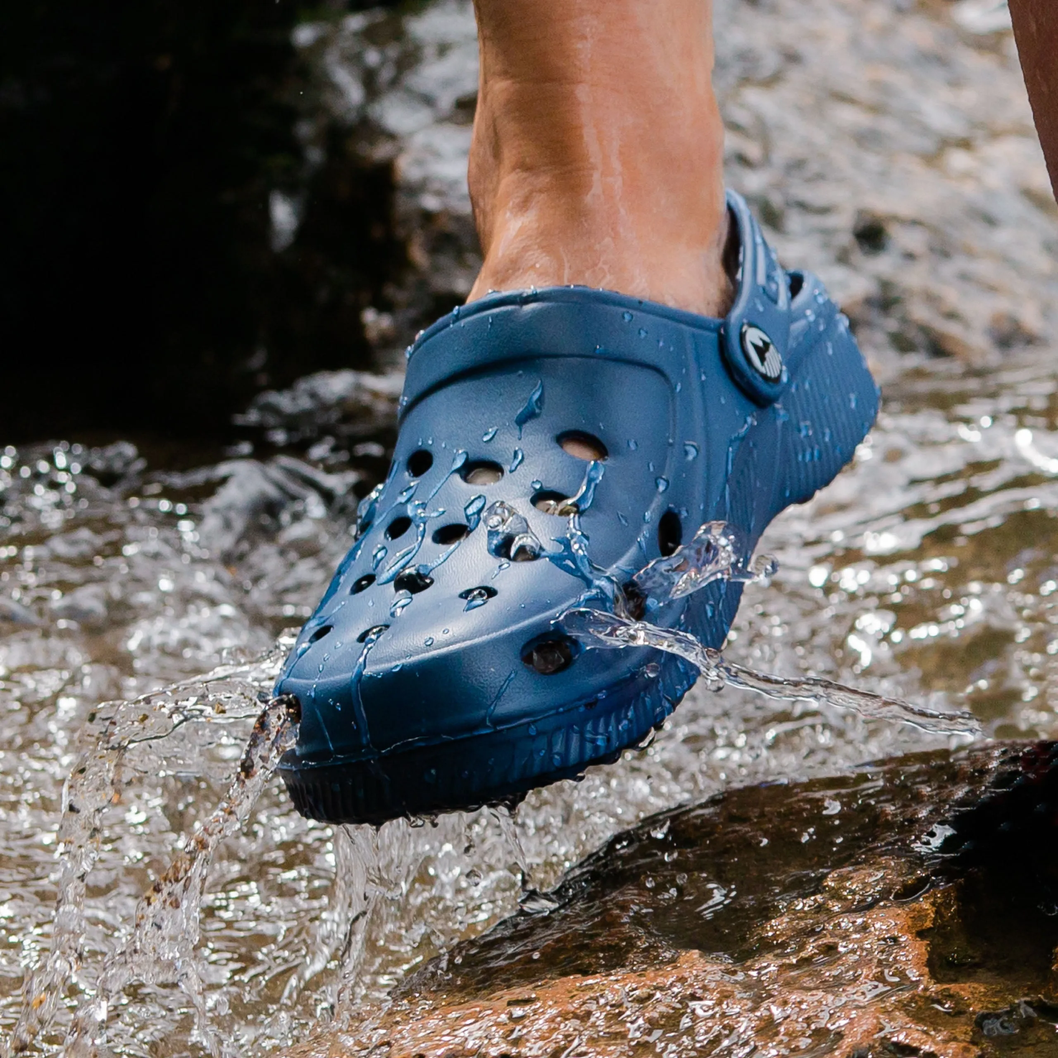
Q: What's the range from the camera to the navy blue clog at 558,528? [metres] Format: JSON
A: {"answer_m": 0.588}
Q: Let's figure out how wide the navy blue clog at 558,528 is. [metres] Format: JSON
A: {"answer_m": 0.124}
